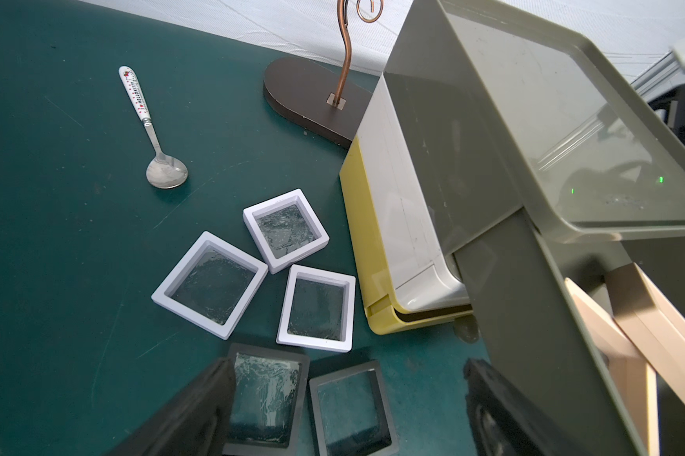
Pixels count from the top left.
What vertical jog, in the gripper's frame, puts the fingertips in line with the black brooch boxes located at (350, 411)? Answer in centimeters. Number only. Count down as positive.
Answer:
15.8
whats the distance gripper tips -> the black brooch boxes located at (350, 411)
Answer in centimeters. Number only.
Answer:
17.7
